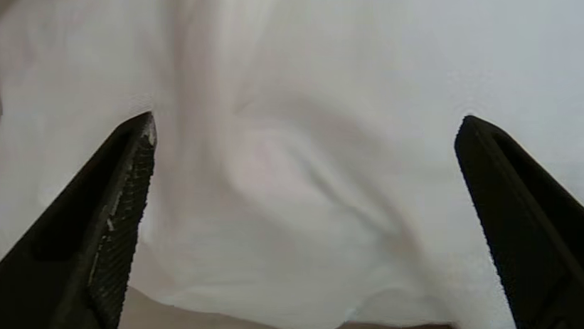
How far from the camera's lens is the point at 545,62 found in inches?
10.21

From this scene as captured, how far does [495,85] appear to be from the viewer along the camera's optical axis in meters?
0.258

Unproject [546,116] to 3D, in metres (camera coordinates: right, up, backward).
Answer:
(0.143, 0.027, -0.266)

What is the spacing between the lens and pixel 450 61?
0.820ft

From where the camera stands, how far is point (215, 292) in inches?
11.86

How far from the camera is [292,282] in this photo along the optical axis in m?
0.302

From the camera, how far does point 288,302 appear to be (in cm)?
32.6

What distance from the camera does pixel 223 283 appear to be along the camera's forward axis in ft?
0.959

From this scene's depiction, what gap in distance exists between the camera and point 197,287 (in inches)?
11.56

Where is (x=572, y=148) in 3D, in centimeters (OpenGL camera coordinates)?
(16.0, 0.9, -27.2)

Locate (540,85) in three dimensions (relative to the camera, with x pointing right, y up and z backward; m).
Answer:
(0.137, 0.044, -0.261)

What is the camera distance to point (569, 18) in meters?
0.258
